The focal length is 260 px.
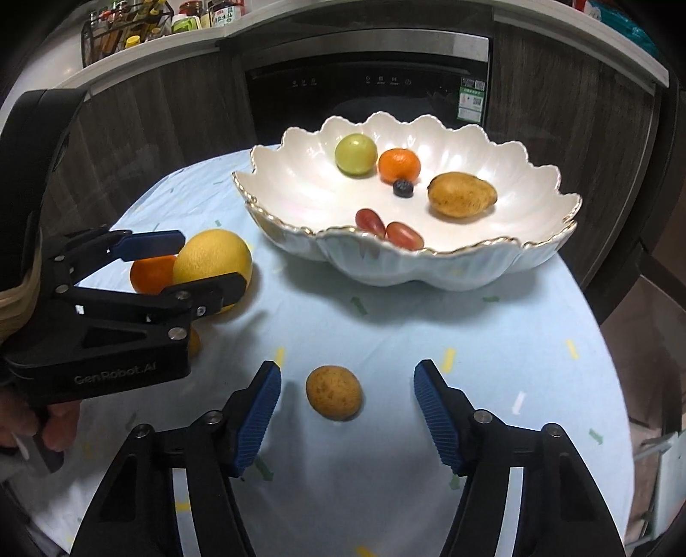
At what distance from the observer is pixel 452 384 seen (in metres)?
0.129

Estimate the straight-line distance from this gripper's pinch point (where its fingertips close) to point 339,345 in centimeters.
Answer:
2.4

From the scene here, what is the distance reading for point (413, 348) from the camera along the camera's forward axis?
146 millimetres

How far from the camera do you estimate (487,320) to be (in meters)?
0.152

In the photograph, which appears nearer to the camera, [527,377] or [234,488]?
[234,488]

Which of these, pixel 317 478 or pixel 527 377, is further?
pixel 527 377

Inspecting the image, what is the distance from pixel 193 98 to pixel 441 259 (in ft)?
2.354

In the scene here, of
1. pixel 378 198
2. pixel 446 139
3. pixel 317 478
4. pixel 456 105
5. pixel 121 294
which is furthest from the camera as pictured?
pixel 456 105

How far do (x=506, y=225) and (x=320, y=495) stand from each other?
24.6 centimetres

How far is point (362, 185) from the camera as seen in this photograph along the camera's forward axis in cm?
26.6

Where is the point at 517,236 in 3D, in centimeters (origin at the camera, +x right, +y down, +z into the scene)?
(14.2, -4.9, 18.3)

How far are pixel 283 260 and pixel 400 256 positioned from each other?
0.392ft

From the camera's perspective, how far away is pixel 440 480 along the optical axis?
0.315ft

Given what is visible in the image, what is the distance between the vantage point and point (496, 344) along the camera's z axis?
0.140 meters

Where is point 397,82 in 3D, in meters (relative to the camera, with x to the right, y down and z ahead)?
(0.095, -0.399, 0.370)

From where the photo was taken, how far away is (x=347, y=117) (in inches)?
18.83

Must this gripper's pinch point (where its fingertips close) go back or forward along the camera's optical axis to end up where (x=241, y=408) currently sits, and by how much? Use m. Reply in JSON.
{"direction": "back", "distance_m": 0.050}

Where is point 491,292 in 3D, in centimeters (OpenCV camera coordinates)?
(10.2, -0.1, 16.5)

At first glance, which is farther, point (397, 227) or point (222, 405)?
point (397, 227)

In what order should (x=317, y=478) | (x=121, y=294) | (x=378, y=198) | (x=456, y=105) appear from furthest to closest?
1. (x=456, y=105)
2. (x=378, y=198)
3. (x=317, y=478)
4. (x=121, y=294)

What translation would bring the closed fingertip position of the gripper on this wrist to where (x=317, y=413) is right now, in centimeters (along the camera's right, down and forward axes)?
(-1.6, 2.4, -0.4)

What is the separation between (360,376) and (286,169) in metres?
0.209

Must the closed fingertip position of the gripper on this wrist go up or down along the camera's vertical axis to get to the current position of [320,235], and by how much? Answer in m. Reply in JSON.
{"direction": "up", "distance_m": 0.062}

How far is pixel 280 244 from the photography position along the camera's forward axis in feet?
0.504

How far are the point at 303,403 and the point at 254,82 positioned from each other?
745mm

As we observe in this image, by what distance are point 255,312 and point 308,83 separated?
0.559 meters

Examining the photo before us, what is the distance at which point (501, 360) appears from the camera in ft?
0.437
